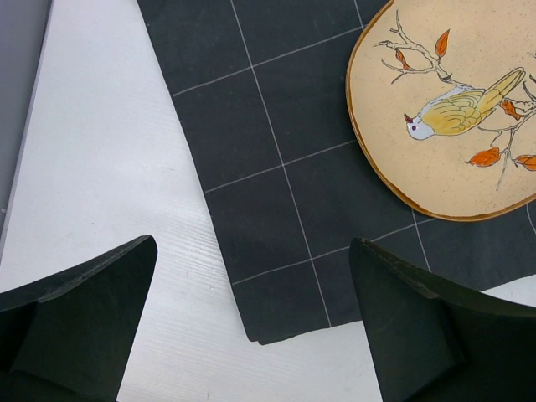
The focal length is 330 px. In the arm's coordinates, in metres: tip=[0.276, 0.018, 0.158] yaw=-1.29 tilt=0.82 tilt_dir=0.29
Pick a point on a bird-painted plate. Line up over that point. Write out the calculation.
Bird-painted plate: at (441, 81)
Going straight down, the gripper lands at: (259, 214)
Gap right in the picture ≈ 0.151 m
Gap up in the picture ≈ 0.113 m
Picture right, in the arm's axes = (cos(yaw), sin(yaw)) = (cos(-1.29), sin(-1.29)) = (0.277, -0.961)
Picture up, in the arm's axes = (-sin(yaw), cos(yaw)) = (0.961, 0.277)
Move = gap right × picture right + gap up × picture up = 0.151 × (0.277, -0.961) + 0.113 × (0.961, 0.277) = (0.150, -0.114) m
New position = tip + move = (0.276, 0.018) + (0.150, -0.114) = (0.426, -0.096) m
Length of the move = √(0.150² + (-0.114)²) = 0.188 m
Lined up before moving (within 0.02 m)? 0.188 ≥ 0.02, so no
